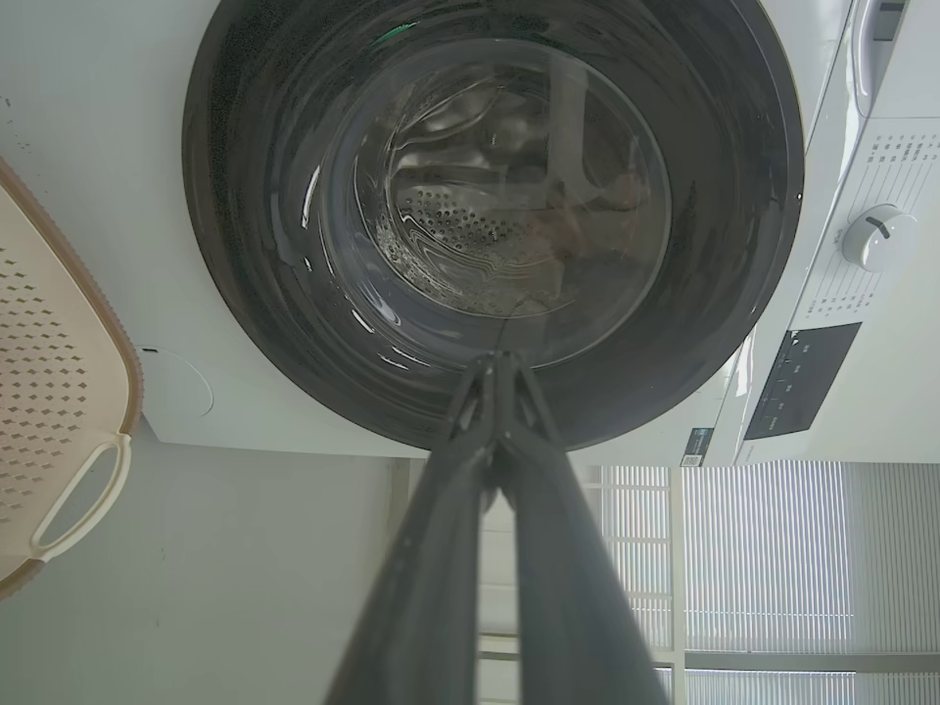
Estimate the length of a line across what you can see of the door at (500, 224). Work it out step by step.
Physical size ≈ 49.8 cm
Edges: (192, 224), (795, 224)
Size in the image = 795 - 192 = 603 px
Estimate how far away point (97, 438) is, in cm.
42.5
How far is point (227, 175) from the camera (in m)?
0.389
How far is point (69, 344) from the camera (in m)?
0.425
